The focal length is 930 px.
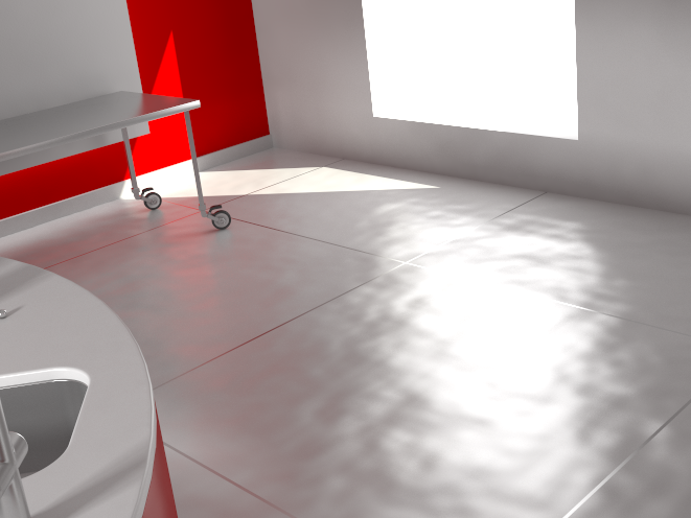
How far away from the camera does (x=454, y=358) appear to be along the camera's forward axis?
322 centimetres

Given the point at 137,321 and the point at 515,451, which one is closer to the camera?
the point at 515,451

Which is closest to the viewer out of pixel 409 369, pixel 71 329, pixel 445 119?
pixel 71 329

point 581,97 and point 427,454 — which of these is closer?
point 427,454

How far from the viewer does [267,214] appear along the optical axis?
4.93m

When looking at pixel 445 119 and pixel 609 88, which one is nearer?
pixel 609 88

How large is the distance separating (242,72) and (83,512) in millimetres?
5124

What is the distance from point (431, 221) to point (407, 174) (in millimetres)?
849

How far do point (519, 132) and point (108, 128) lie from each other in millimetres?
2073

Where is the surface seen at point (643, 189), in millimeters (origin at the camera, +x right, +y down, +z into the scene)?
(1416, -330, 4374)

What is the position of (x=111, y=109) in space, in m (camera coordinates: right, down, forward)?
(-1.15, -0.74, 4.54)

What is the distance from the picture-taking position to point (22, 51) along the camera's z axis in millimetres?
4638

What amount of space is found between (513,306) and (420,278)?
0.49m

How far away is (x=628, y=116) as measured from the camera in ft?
14.1

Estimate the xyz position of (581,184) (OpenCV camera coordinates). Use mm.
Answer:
(1183, -374, 4609)

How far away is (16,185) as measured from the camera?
5074 millimetres

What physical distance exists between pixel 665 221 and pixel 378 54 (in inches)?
80.5

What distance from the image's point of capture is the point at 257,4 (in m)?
5.91

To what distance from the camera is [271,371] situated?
10.8 feet

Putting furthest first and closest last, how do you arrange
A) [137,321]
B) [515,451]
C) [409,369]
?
[137,321], [409,369], [515,451]

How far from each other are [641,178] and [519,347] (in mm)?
1534

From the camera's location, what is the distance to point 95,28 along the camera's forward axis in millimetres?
4888

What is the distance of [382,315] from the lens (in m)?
3.60
